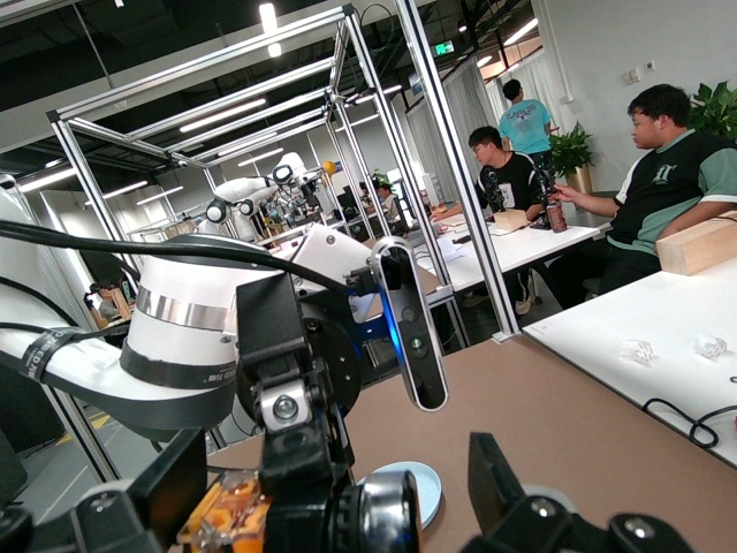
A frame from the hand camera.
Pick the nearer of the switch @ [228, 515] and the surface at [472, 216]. the switch @ [228, 515]
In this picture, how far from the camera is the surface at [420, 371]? 24.7 centimetres
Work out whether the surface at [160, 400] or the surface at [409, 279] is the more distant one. the surface at [160, 400]
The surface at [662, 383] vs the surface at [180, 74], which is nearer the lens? the surface at [662, 383]
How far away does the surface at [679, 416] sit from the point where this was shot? 74.0 centimetres
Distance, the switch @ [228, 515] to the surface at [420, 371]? 13.2 centimetres
